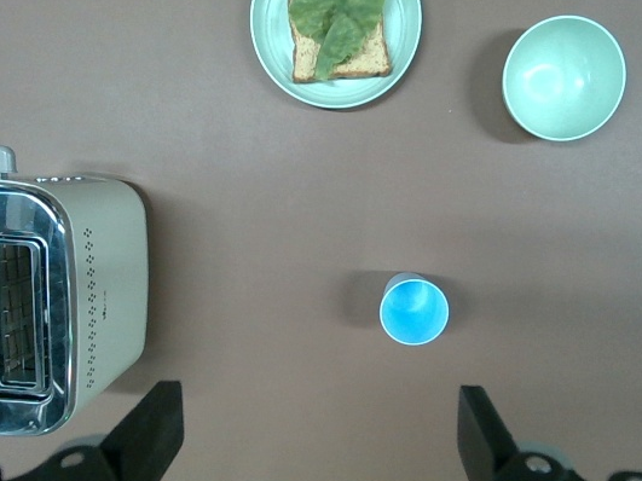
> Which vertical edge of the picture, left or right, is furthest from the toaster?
right
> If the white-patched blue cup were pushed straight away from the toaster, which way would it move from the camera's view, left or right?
right
